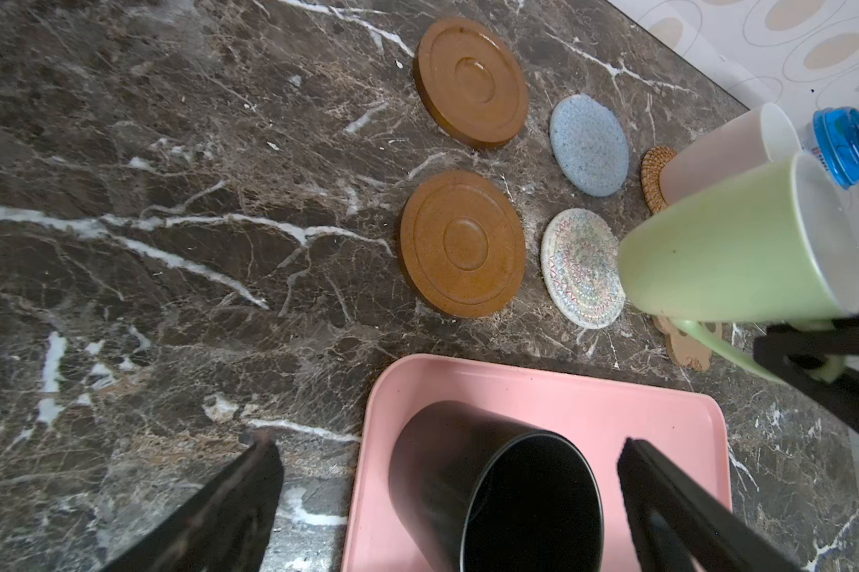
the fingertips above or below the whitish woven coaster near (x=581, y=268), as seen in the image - below
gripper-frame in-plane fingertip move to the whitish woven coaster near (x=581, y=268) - right by 12 cm / down by 6 cm
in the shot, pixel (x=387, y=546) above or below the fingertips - below
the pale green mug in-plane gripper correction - right by 15 cm / up by 1 cm
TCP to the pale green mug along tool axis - 10 cm
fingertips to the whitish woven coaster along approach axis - 22 cm
